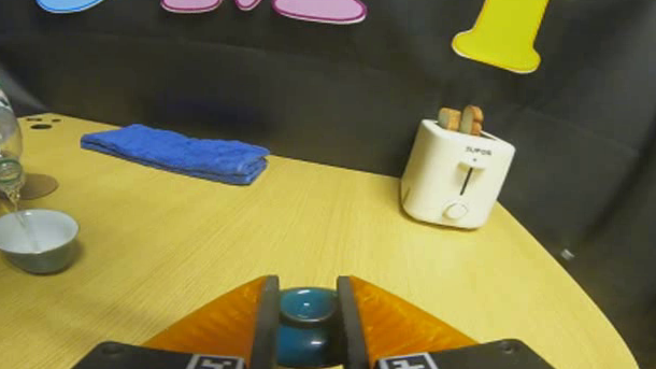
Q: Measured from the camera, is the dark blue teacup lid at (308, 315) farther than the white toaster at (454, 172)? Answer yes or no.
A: no
